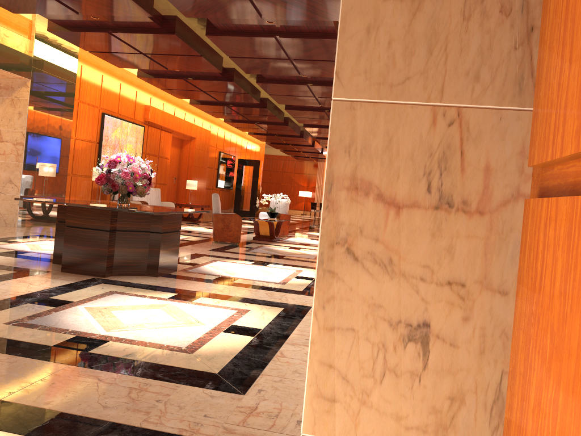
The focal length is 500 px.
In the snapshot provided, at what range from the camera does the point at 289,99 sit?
1167cm

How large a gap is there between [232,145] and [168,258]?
52.2 ft

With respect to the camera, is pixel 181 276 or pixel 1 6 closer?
pixel 181 276

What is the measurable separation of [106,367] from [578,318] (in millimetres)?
2694

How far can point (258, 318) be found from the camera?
413 cm

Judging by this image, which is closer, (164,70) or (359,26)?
(359,26)

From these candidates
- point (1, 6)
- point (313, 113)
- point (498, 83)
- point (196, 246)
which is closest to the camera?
point (498, 83)

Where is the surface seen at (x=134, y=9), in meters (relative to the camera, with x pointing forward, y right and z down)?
(6.60, -2.05, -2.47)

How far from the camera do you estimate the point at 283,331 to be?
381 cm

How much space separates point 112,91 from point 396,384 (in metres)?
12.4

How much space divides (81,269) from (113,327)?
2.07m

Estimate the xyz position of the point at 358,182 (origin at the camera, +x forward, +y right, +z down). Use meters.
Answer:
(0.88, 0.12, -0.03)

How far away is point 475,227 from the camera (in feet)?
2.76

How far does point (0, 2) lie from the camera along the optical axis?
6804 mm

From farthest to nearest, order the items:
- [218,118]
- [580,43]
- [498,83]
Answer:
[218,118], [498,83], [580,43]

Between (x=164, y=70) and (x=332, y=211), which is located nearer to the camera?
(x=332, y=211)

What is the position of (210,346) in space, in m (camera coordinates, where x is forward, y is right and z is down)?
(3.29, -0.52, 0.97)

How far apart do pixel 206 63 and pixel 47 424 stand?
25.5 ft

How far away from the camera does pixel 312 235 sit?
1424 cm

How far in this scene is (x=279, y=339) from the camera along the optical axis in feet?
11.7

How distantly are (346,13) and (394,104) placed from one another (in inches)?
7.3

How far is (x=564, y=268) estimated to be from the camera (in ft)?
1.91

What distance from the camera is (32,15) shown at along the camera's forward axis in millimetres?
9289
